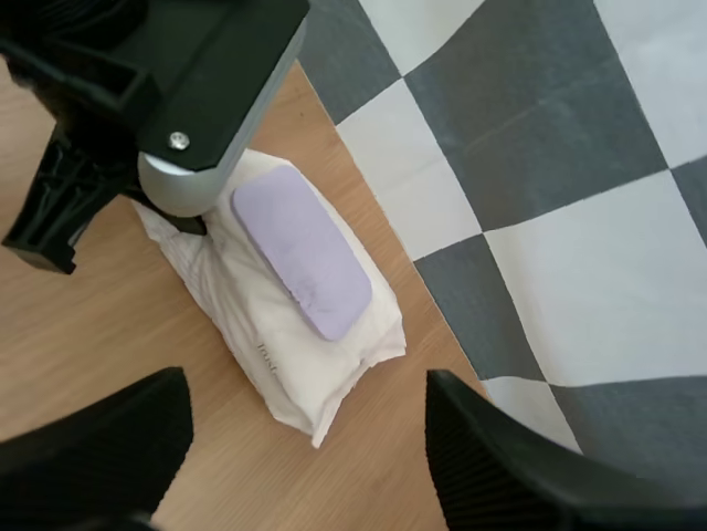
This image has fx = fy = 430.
Between the spot at pixel (186, 17) and the spot at pixel (586, 425), the one closer to the camera is the spot at pixel (186, 17).
Between the spot at pixel (177, 101) and the spot at pixel (308, 34), the one closer to the camera is the spot at pixel (177, 101).
Between the spot at pixel (334, 238) and the spot at pixel (456, 229), the one closer to the camera is the spot at pixel (334, 238).
Straight-line distance, the spot at pixel (456, 229) to the spot at pixel (334, 238): 16.2 centimetres.
The camera sees the spot at pixel (476, 280) at a depth of 42.1 centimetres.
